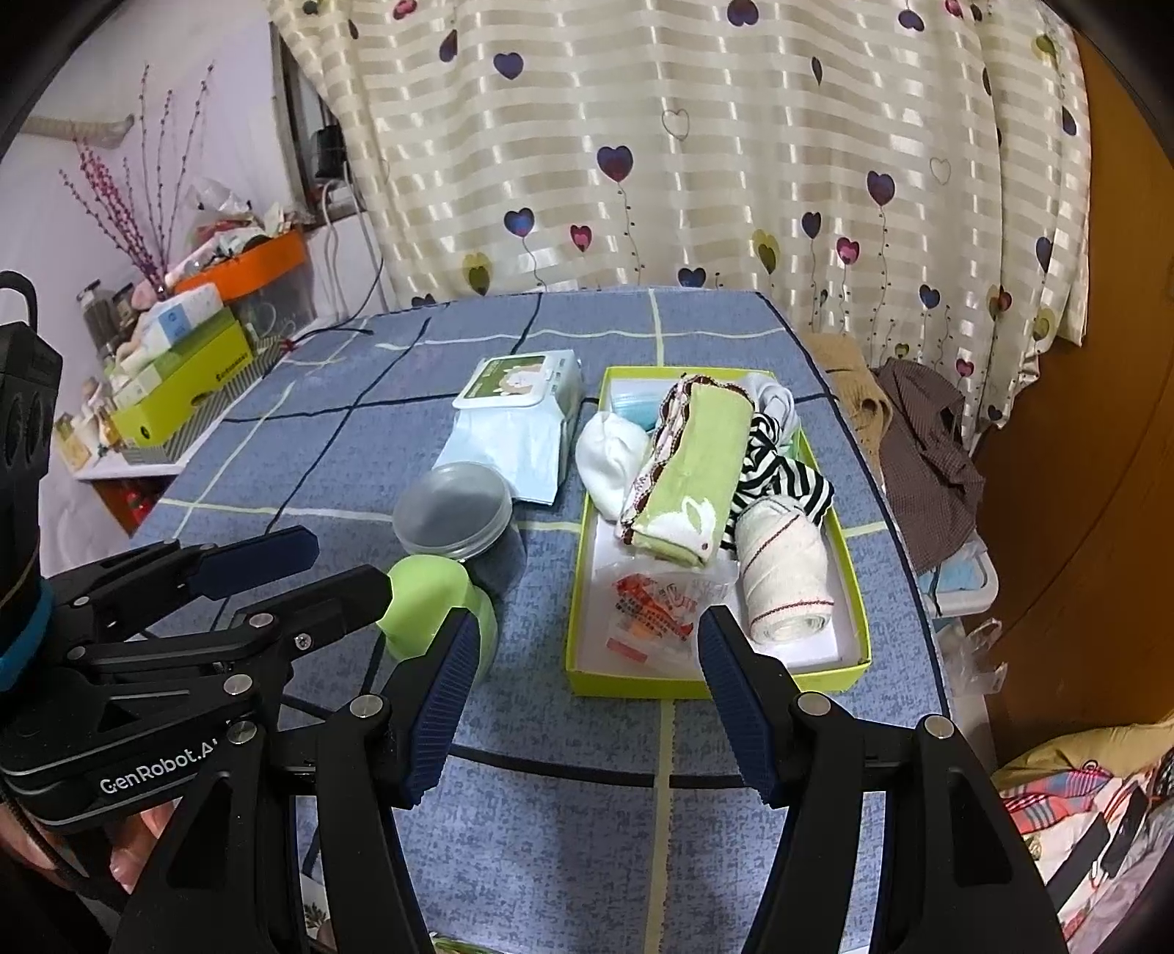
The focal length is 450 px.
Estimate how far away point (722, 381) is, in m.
0.387
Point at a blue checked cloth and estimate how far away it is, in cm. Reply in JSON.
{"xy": [536, 856], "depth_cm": 15.9}
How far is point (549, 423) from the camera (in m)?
0.291
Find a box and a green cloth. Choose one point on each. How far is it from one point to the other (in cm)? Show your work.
Box: pixel (850, 657), depth ≈ 20.0 cm
Green cloth: pixel (682, 521), depth ≈ 22.7 cm
Gap across the image ≈ 11.7 cm
Depth gap = 22.7 − 20.0 = 2.7 cm
Total distance = √(gap across the image² + depth gap²) = √(11.7² + 2.7²) = 12.0 cm
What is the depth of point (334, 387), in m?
0.505
